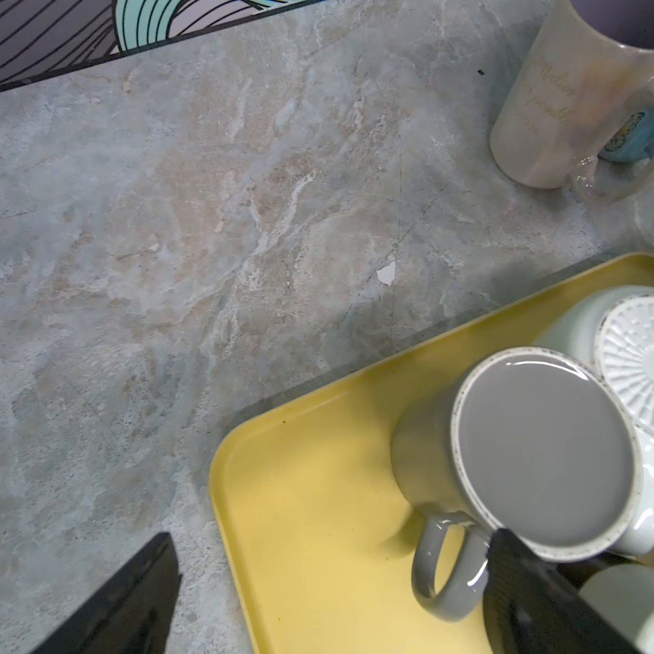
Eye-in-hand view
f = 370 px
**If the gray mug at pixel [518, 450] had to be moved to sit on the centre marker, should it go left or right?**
left

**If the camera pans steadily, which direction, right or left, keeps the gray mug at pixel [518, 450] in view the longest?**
right

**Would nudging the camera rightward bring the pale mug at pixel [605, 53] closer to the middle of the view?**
yes

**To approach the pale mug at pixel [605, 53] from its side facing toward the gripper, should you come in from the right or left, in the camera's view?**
left

